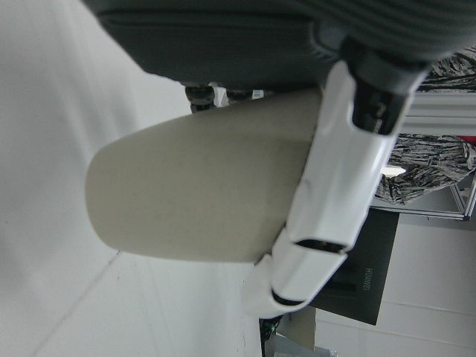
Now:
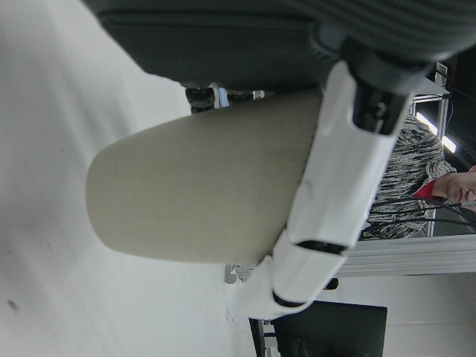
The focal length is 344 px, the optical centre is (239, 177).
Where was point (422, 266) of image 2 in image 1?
[443, 120]
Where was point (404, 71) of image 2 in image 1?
on the gripper
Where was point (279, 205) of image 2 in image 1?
moved
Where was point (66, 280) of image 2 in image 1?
out of view
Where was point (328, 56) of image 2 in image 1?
on the gripper
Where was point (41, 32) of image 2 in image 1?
out of view
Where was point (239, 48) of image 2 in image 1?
on the gripper
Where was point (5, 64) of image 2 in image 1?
out of view
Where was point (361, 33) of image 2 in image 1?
on the gripper
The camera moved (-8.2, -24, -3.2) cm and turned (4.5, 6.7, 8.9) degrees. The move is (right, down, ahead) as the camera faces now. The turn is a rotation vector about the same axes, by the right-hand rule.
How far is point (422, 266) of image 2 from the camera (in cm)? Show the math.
Match in image 1: (443, 120)
Lens distortion: small
With the camera's turn undone = (443, 120) rotated by (-4.5, -6.7, -8.9) degrees = (382, 124)
Disparity in y = 124 - 266 = -142 px
Pixels from centre = 124 - 177 = -53 px
Depth = (focal length × move down - pixels from centre × move ahead) / disparity = (344 × (-24) - (-53) × (-3.2)) / (-142) = (-8256 - 169.6) / (-142) = -8425.6 / (-142) = 59.3 cm
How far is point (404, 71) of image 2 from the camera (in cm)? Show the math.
Match in image 1: it moves with the camera, so can't triangulate
Depth by eye ≈ 7.0 cm
